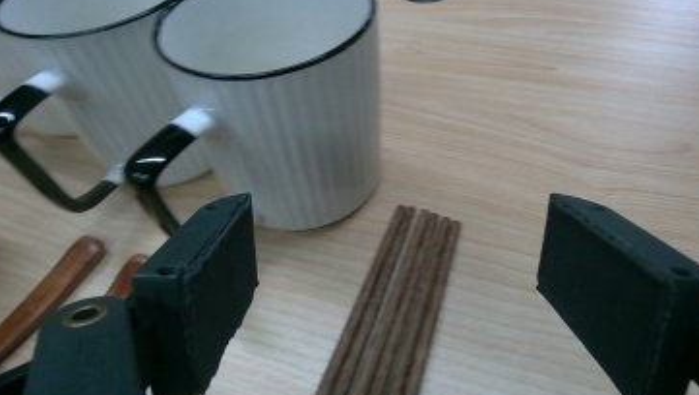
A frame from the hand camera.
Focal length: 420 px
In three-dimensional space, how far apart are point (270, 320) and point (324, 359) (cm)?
3.0 cm
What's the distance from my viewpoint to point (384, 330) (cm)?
17.3 cm
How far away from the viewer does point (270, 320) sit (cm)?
18.5 cm
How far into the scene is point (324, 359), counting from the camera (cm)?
17.2 cm
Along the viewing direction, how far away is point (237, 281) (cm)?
8.7 cm
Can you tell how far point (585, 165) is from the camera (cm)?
22.6 cm
